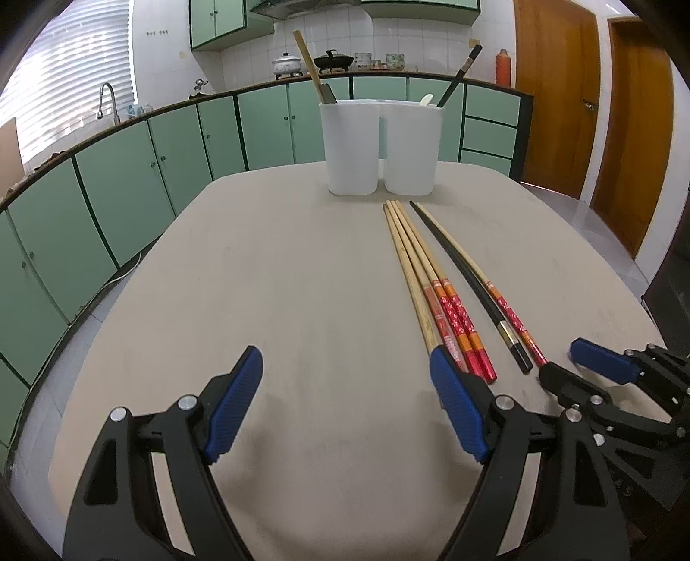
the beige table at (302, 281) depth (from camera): 8.2 inches
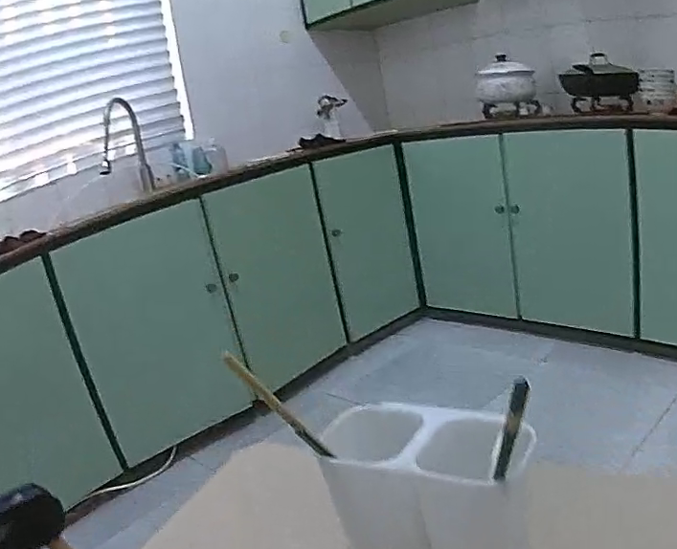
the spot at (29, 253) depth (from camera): 56.7 inches
